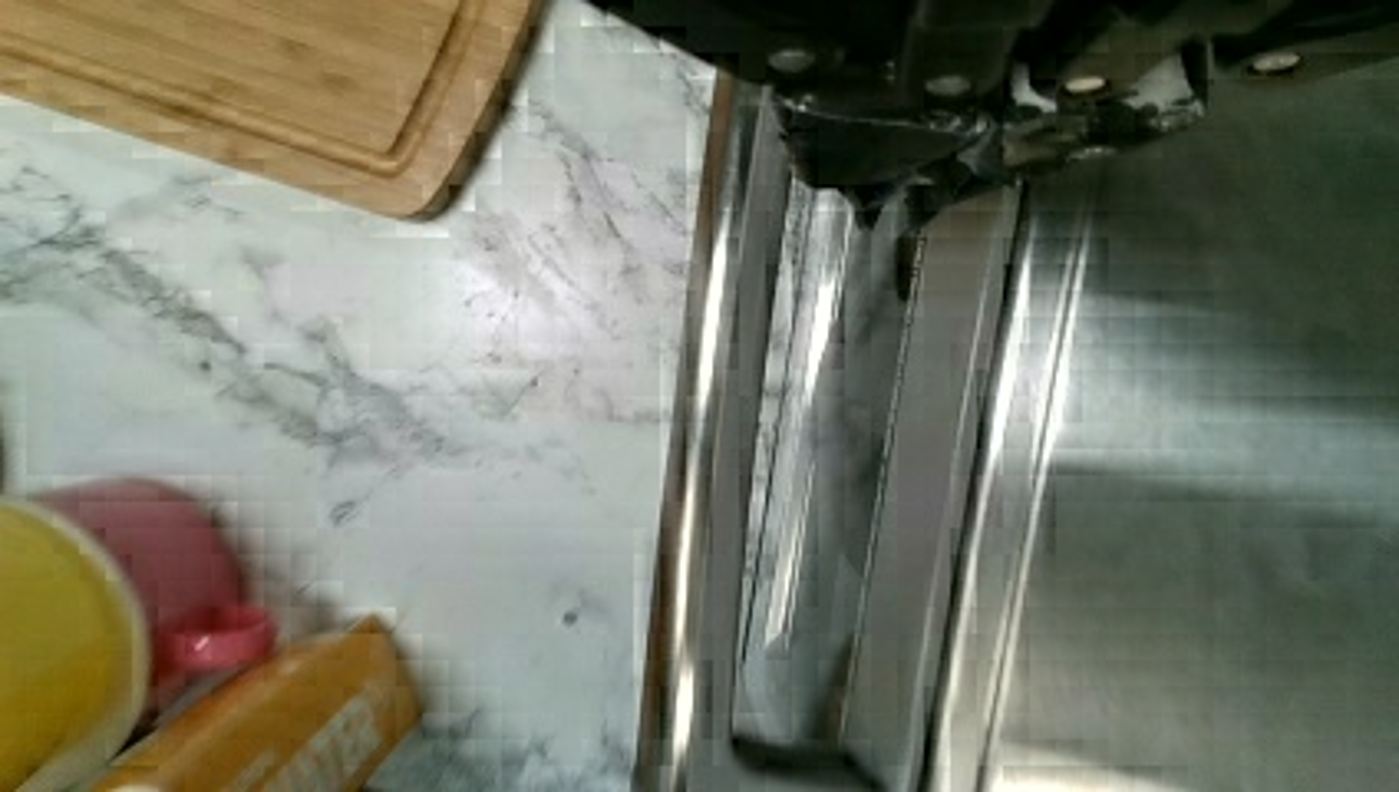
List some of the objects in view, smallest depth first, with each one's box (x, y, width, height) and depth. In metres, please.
yellow cup: [0, 498, 148, 294]; 0.330 m
orange box: [96, 617, 326, 175]; 0.374 m
wooden cutting board: [0, 0, 538, 218]; 0.396 m
pink mug: [30, 478, 247, 232]; 0.397 m

